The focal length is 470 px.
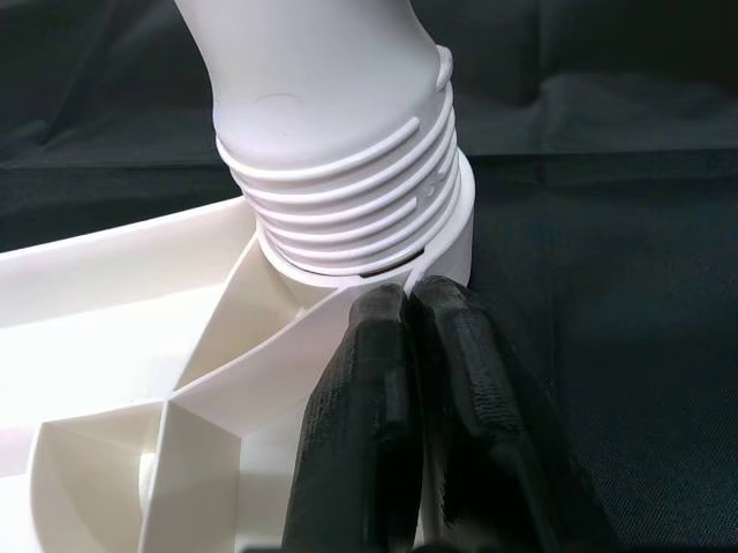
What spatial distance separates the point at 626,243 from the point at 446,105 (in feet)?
0.335

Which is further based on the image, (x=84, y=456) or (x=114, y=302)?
(x=114, y=302)

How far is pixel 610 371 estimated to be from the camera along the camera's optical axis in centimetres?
14.2

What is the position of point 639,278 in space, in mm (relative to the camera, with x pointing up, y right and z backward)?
(-1, 90, -156)

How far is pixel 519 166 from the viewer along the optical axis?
0.645 feet

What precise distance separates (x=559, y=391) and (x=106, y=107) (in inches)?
12.67

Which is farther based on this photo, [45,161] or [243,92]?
[45,161]

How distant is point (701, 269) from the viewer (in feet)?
0.500

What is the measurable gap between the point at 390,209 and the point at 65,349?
175 millimetres

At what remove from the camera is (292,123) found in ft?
0.297

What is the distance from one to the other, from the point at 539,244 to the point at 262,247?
101mm

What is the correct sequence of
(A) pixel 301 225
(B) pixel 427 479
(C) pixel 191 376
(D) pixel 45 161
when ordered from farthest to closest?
1. (D) pixel 45 161
2. (C) pixel 191 376
3. (A) pixel 301 225
4. (B) pixel 427 479

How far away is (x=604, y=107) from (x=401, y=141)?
158 mm

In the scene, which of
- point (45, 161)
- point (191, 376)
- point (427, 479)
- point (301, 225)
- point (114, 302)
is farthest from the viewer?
point (45, 161)

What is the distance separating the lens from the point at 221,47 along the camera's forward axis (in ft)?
0.282

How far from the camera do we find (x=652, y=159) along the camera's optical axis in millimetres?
182

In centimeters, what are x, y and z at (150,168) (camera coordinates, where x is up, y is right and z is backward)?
(5.9, -12.0, -25.8)

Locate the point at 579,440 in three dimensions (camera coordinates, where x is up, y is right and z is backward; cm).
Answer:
(-4.7, 6.1, -13.5)

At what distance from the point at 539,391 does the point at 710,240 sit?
0.441 feet

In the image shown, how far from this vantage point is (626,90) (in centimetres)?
20.9

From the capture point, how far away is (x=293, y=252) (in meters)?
0.111

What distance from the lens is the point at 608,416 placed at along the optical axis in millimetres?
136

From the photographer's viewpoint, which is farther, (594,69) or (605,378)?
(594,69)
